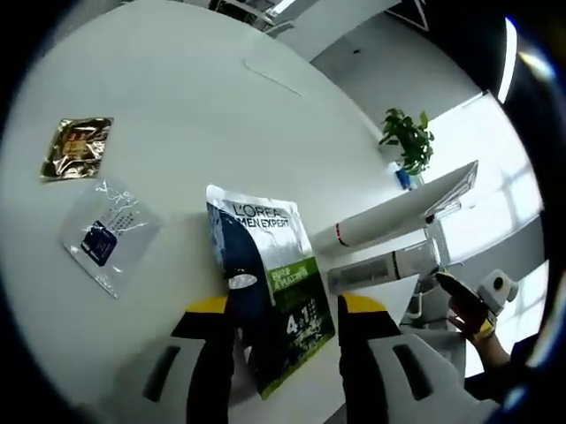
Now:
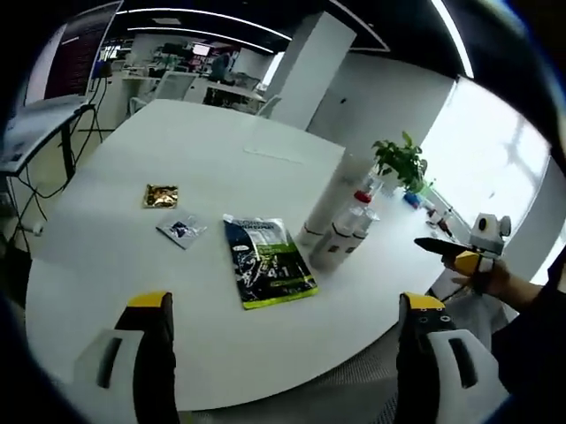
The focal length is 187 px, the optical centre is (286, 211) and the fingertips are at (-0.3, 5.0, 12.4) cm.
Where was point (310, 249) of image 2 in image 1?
[333, 265]
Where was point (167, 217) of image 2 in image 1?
[78, 209]
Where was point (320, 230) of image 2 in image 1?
[356, 243]
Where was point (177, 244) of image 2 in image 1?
[98, 283]
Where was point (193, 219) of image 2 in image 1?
[126, 211]
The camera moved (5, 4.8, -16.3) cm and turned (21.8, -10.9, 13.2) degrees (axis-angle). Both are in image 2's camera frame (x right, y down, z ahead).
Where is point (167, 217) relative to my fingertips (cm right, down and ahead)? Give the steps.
Match in image 1: (78, 209)
Lens distortion: significant, but it mostly cancels in the depth
Corrected for the turn = (78, 209) rotated by (-21.8, 10.9, -13.2) degrees = (139, 319)
Parallax in y = 319 − 217 = 102 px
Pixels from centre = 319 − 211 = 108 px
Depth = (focal length × move down − pixels from centre × move ahead) / parallax = (187 × 4.8 − 108 × (-16.3)) / 102 = (897.6 − (-1760.4)) / 102 = 2658 / 102 = 26.1 cm
Right of the camera ≈ -19.4 cm
Down from the camera ≈ 1.0 cm
From the fingertips = (right, down, depth) − fingertips = (-19.4, 1.0, 26.1) − (-0.3, 5.0, 12.4) = (-19.1, -4.0, 13.7) cm
Between the fingers? no
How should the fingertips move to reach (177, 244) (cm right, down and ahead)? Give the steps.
Match in image 1: (98, 283)
Lens distortion: too large to triangulate
Estimated depth ≈ 22.8 cm
Right of the camera ≈ -15.3 cm
Down from the camera ≈ 4.6 cm
From the fingertips = (right, down, depth) − fingertips = (-15.3, 4.6, 22.8) − (-0.3, 5.0, 12.4) = (-15.0, -0.4, 10.4) cm
Between the fingers? no
